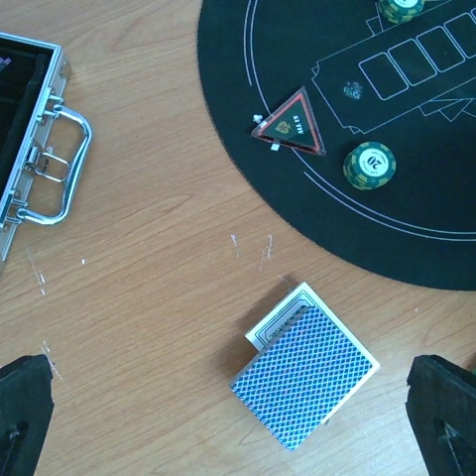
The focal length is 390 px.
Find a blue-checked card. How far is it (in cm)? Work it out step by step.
Position in the image: (311, 366)
Endpoints: (265, 332), (336, 409)
Span in pixels = √((336 − 265)² + (409 − 332)²) = 105 px
Actual span ≈ 7.5 cm
Depth = focal length × actual span / span in pixels = 390 × 7.5 / 105 = 27.9 cm
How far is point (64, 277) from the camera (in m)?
0.323
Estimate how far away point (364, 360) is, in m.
0.287
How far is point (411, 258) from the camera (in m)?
0.341
